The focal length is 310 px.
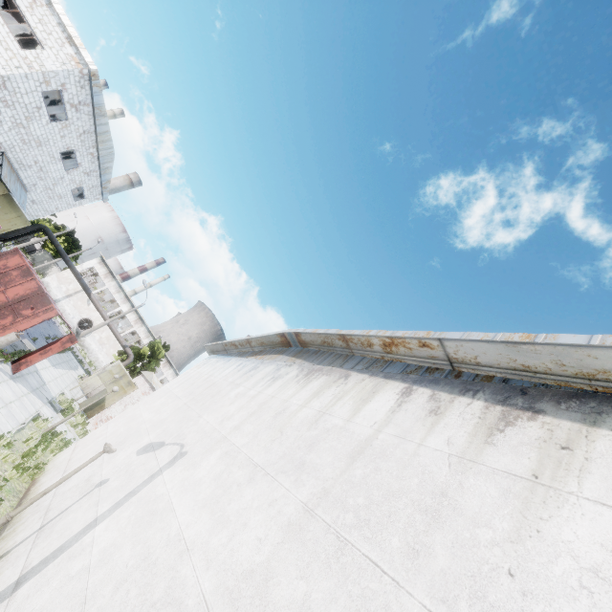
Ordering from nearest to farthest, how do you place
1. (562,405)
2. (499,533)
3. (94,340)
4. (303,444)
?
(499,533)
(562,405)
(303,444)
(94,340)

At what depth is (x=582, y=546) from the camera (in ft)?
7.23

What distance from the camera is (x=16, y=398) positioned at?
1432cm

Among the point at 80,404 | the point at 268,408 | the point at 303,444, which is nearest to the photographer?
the point at 303,444

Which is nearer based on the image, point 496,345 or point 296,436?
point 496,345

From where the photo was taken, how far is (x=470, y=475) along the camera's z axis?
122 inches

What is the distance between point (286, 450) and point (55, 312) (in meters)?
17.3

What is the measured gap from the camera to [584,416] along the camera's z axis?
3.09 m

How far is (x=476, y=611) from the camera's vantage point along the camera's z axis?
2164 mm

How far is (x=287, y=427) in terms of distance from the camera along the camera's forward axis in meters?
5.72

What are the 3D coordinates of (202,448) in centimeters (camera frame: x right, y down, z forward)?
(-226, 311, 666)

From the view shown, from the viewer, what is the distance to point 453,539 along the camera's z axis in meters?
2.65

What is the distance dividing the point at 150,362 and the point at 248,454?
37.5 metres

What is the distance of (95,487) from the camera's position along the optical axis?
764 centimetres

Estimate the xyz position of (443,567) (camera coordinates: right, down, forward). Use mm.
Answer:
(1122, 2138, 2502)

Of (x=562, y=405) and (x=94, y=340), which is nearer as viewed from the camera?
(x=562, y=405)

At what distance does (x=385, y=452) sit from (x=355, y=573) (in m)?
1.41

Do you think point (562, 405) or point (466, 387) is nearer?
point (562, 405)

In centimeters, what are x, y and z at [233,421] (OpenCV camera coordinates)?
(-170, 271, 719)

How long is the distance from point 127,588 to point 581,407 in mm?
5880

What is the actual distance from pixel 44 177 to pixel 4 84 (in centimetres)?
1038

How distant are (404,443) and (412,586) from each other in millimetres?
1601

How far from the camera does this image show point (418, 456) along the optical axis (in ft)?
12.0
